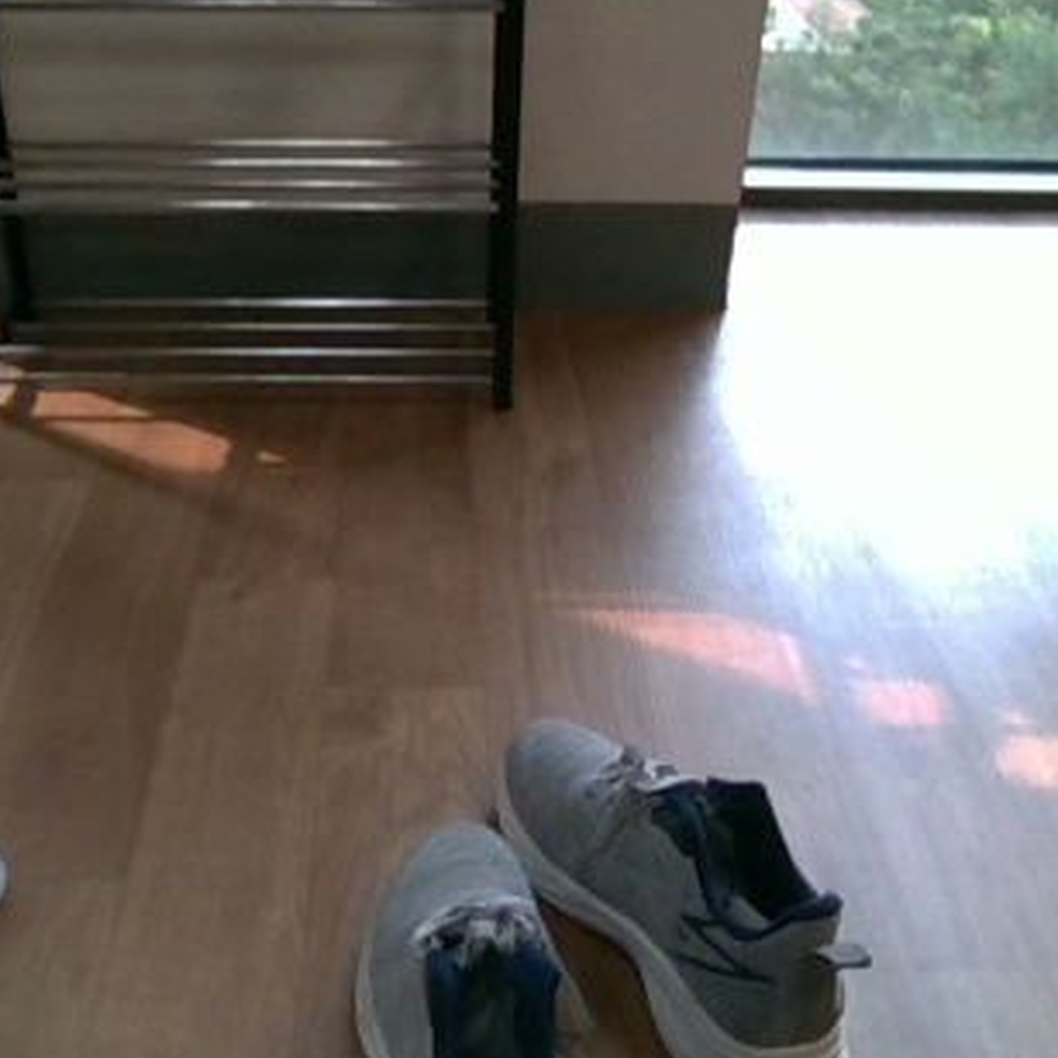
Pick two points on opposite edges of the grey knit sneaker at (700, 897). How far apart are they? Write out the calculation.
Physical span ~ 9.7 cm
Endpoints: (629, 954), (780, 834)
Apparent span = sqrt((780 - 629)**2 + (954 - 834)**2) = 193 px
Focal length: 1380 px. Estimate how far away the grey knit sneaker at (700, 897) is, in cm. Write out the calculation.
Distance = focal length * physical span / apparent span = 1380 * 9.7 / 193 = 69.4 cm
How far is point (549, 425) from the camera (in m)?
1.25
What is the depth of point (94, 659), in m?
0.94
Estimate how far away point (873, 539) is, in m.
1.08
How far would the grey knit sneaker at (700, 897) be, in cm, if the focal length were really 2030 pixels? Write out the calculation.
Distance = focal length * physical span / apparent span = 2030 * 9.7 / 193 = 102.0 cm
